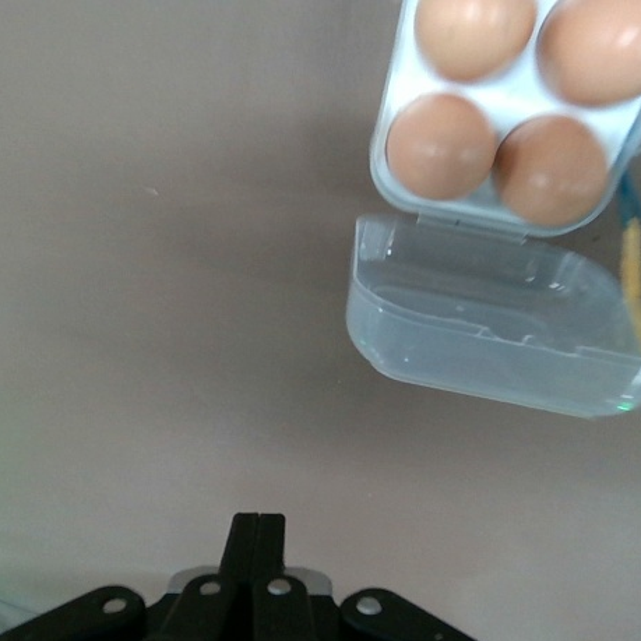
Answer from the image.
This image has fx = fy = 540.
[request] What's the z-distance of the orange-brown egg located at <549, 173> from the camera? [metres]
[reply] 0.202
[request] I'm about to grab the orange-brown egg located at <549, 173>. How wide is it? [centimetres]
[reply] 4.3
